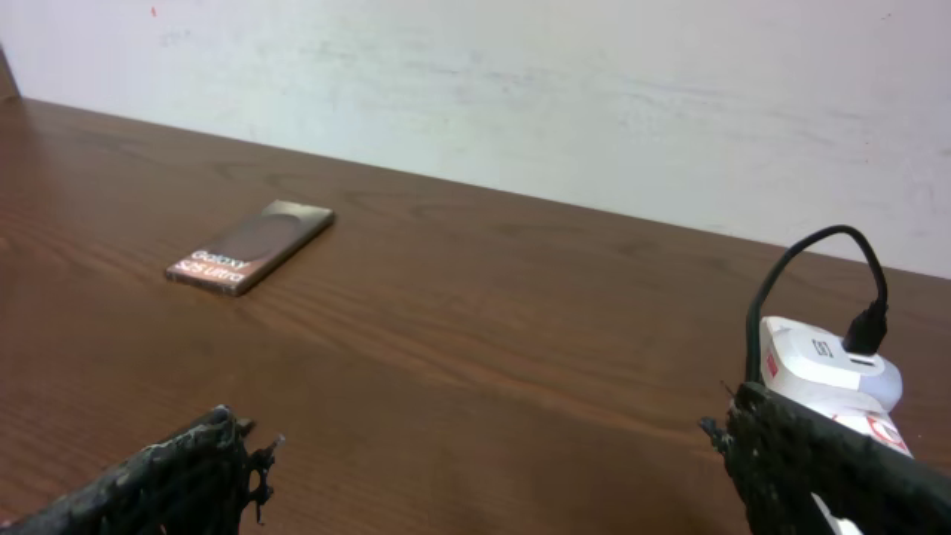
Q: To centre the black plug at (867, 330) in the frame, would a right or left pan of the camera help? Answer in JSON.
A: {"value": "right"}
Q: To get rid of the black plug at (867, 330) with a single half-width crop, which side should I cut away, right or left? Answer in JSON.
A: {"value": "right"}
